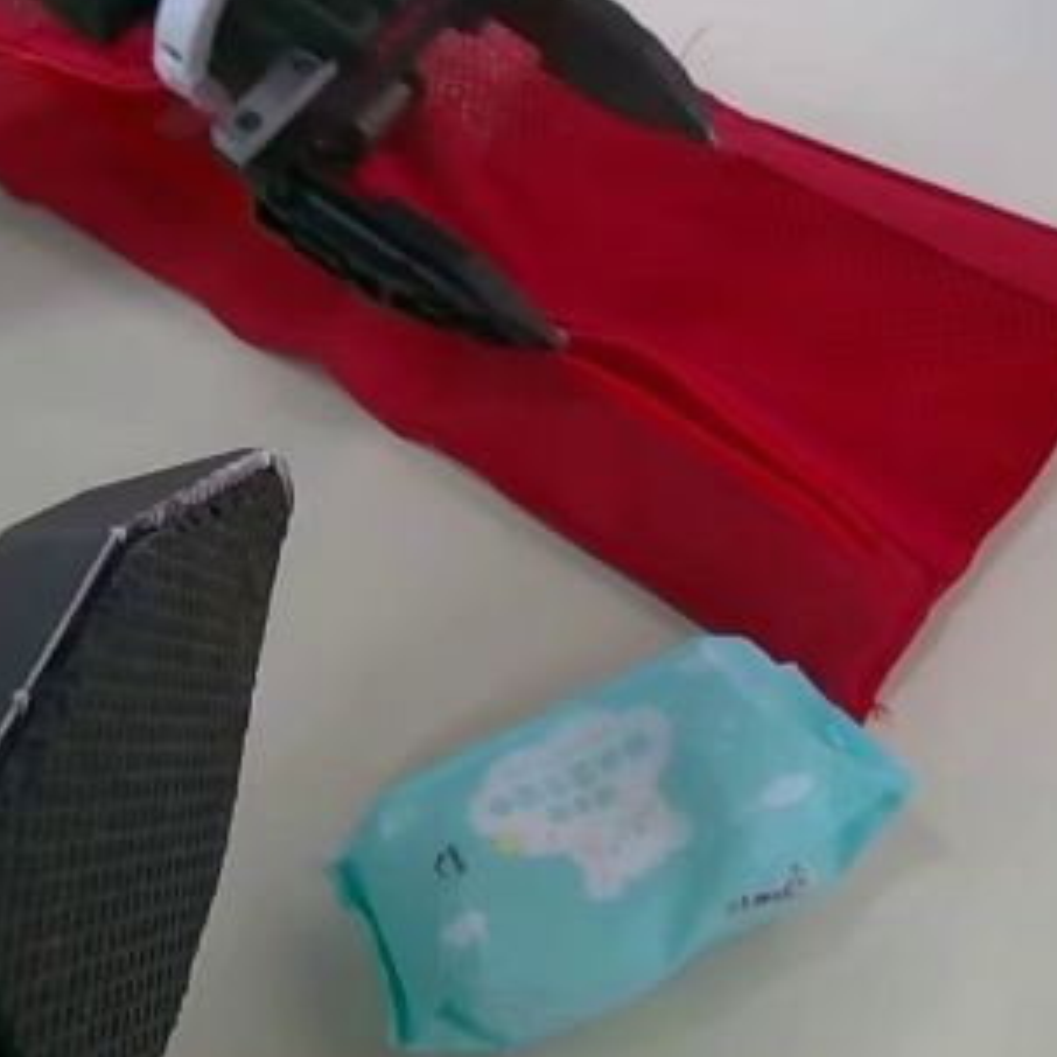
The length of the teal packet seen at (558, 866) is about nine centimetres.
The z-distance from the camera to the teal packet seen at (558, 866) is twenty-four centimetres.
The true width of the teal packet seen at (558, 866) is five centimetres.
